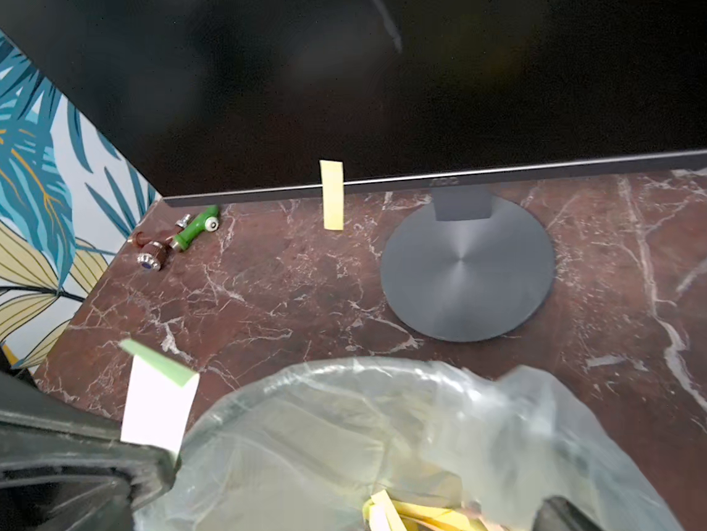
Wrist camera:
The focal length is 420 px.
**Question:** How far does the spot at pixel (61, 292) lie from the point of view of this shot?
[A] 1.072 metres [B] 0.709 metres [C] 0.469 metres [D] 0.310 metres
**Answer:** B

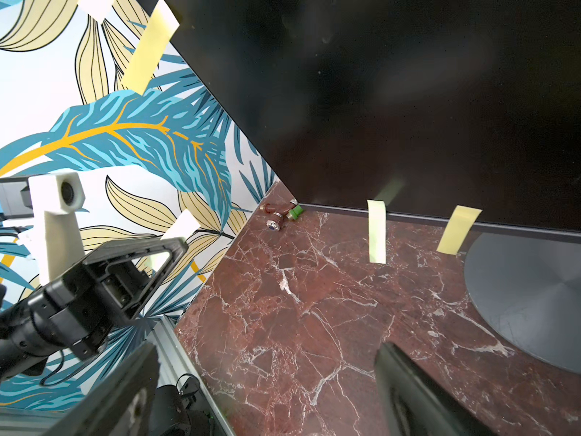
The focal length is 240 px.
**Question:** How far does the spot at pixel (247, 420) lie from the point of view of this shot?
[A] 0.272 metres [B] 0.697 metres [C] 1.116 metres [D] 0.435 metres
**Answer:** D

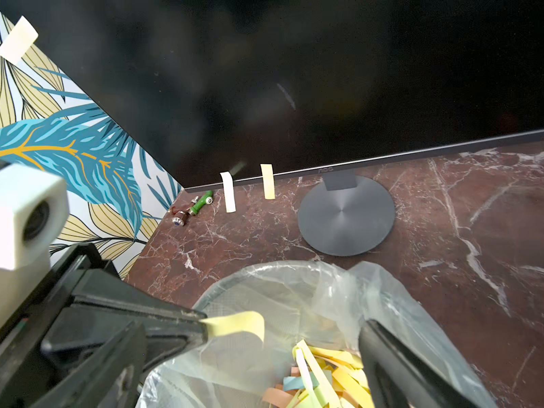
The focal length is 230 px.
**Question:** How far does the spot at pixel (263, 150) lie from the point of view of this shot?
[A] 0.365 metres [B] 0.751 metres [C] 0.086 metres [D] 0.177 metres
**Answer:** A

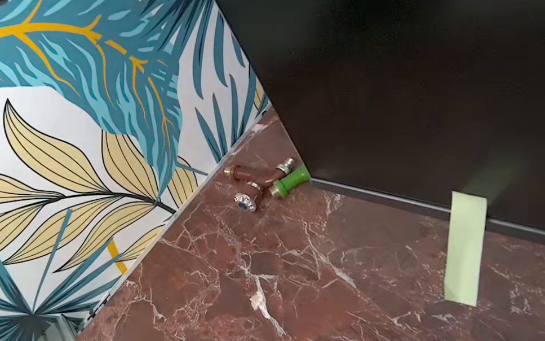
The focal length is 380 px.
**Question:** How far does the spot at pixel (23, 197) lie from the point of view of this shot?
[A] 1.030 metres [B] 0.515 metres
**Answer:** B

